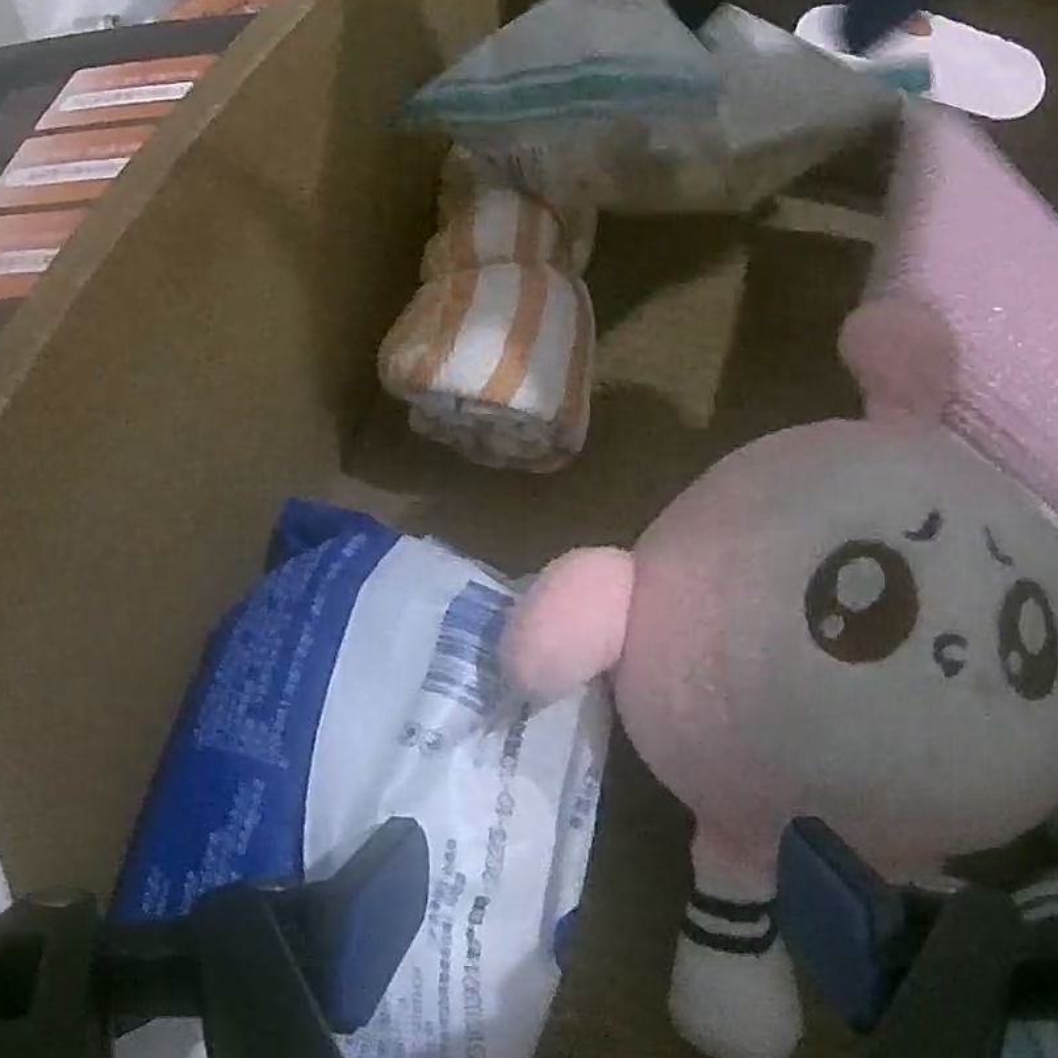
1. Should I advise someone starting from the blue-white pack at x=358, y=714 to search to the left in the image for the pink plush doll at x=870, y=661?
no
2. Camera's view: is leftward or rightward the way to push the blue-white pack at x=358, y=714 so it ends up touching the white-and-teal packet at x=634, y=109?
rightward
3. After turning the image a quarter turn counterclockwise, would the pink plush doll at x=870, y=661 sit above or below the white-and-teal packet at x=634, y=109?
above
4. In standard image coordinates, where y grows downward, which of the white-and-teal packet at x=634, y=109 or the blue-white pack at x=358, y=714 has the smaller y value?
the white-and-teal packet
